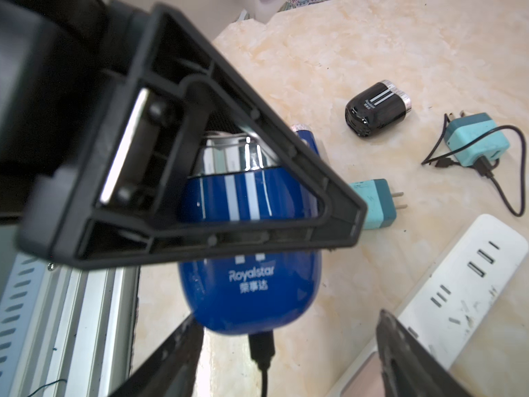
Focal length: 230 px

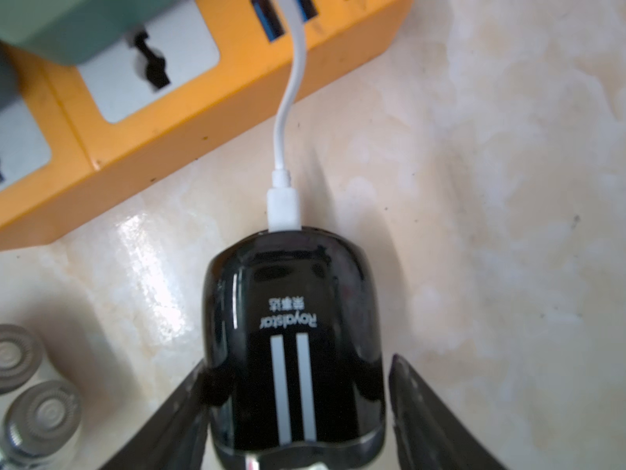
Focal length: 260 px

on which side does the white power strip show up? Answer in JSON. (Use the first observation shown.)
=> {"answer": "right"}
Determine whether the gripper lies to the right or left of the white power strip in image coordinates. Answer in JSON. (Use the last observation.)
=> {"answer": "right"}
